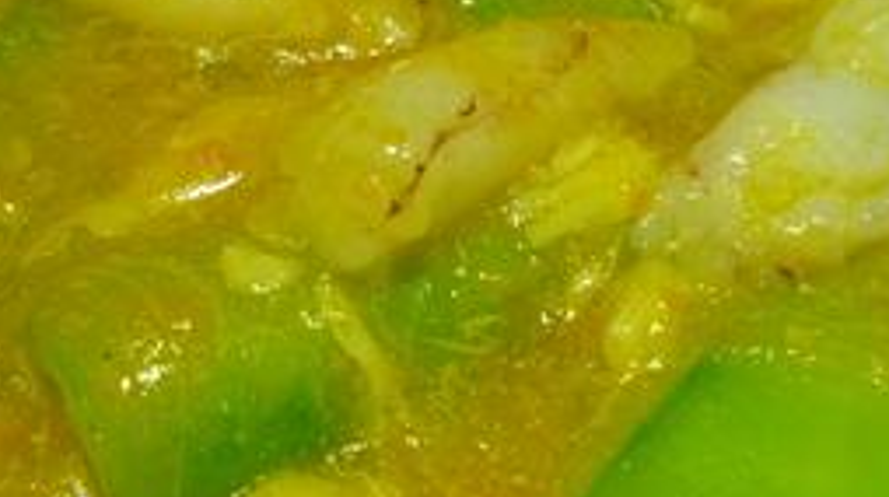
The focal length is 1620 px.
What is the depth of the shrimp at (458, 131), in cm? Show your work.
Edges: (305, 251), (669, 28)
Physical size ≈ 5.1 cm
Size in the image = √((669 - 305)² + (251 - 28)²) = 427 px
Distance = focal length · physical size / size in the image = 1620 · 5.1 / 427 = 19.3 cm
